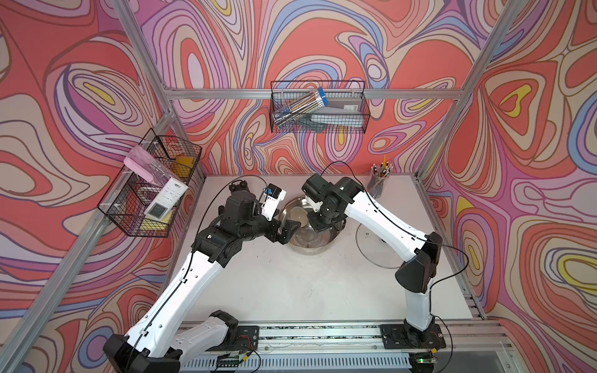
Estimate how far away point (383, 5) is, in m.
0.730
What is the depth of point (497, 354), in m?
0.726
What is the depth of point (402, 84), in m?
0.911
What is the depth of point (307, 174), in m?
1.268
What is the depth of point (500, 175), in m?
0.756
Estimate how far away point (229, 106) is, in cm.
97.0
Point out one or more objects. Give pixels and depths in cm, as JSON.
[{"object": "white device in basket", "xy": [164, 203], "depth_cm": 70.2}, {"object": "yellow item in basket", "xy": [183, 165], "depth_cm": 78.9}, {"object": "pack of pencils", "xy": [308, 104], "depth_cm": 79.8}, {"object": "grey box in basket", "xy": [340, 111], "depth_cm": 89.4}, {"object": "pink box in basket", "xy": [145, 164], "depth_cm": 73.2}, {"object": "aluminium base rail", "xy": [369, 347], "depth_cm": 74.5}]
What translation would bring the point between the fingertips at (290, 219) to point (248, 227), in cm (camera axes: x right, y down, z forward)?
-9.6, 0.7, -13.7
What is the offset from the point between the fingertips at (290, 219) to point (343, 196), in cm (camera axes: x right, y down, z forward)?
13.3, -7.1, -15.7
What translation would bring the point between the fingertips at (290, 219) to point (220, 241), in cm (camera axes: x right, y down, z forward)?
-13.5, 2.2, -22.2
